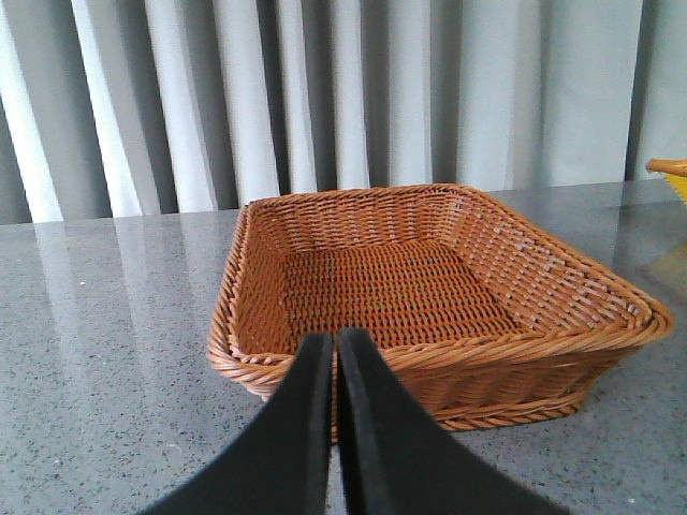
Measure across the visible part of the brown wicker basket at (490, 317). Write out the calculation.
Physical span ≈ 25.5 cm
Edges: (226, 268), (650, 340)
Span in the image = √((650 − 226)² + (340 − 268)²) = 430 px
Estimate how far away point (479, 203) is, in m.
0.504
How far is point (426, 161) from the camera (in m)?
0.775
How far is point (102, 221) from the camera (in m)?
0.739
